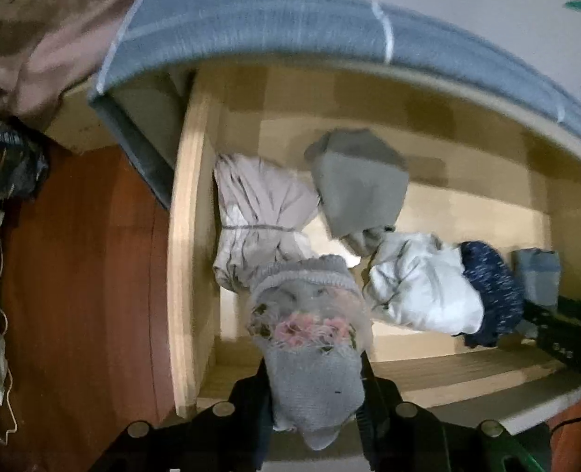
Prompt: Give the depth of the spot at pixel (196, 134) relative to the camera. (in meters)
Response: 0.164 meters

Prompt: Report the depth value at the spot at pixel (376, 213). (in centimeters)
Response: 21.1 centimeters

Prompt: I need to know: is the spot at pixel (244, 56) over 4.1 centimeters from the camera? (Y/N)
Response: Y

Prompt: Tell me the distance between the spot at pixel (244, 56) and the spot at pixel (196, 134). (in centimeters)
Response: 7.5 centimeters

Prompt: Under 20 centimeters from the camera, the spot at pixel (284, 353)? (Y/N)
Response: Y

